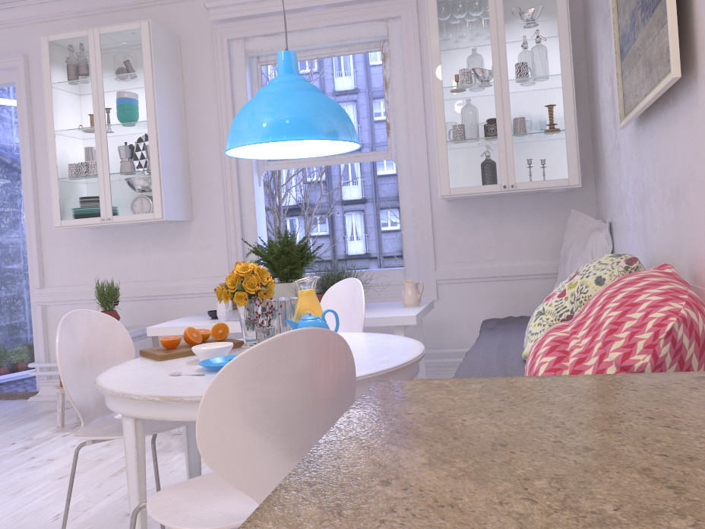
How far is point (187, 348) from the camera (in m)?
2.669
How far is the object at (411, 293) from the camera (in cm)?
386.9
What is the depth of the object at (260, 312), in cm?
243.0
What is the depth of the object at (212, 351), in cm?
244.6
